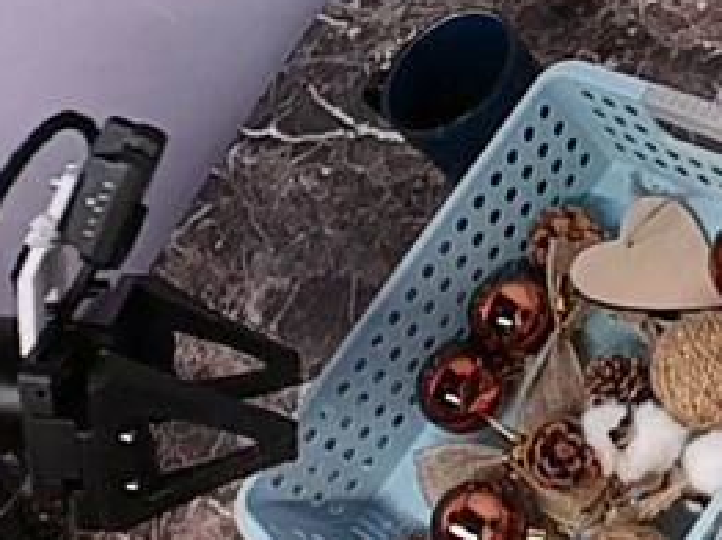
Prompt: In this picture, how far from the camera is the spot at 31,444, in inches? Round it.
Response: 13 in or so.

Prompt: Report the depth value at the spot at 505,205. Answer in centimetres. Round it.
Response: Looks like 50 cm.

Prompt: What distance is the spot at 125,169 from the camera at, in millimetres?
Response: It's roughly 337 mm from the lens.

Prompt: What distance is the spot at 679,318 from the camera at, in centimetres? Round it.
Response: The camera is 44 cm from the spot at 679,318.

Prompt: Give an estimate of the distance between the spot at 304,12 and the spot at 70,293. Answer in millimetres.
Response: I'd say 551 mm.

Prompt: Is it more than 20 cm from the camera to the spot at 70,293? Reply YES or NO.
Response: YES

